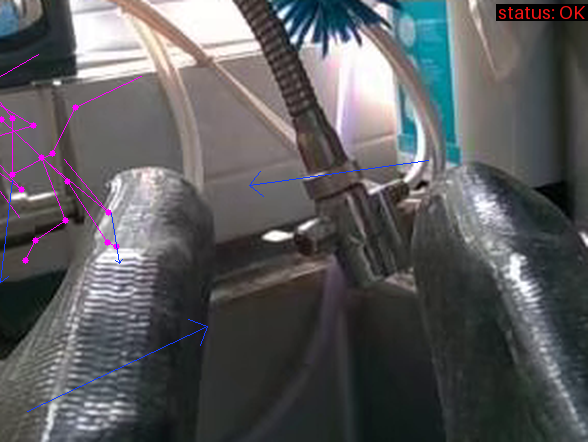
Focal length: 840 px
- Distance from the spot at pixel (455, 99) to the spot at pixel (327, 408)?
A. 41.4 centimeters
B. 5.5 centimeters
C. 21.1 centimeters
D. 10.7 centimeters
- C. 21.1 centimeters
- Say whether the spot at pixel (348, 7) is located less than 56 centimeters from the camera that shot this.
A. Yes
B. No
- A. Yes
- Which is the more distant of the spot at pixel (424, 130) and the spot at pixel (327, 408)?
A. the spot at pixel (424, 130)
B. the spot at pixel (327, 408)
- B. the spot at pixel (327, 408)
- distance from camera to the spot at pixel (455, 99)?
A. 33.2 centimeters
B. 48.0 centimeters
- B. 48.0 centimeters
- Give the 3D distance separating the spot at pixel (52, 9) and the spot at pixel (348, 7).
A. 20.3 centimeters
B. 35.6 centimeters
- A. 20.3 centimeters
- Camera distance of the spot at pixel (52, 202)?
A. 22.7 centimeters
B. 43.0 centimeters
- B. 43.0 centimeters
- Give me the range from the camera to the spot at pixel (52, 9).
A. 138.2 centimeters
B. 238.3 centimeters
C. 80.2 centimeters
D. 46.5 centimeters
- D. 46.5 centimeters
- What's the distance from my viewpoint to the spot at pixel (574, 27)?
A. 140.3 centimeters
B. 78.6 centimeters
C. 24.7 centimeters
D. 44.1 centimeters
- D. 44.1 centimeters
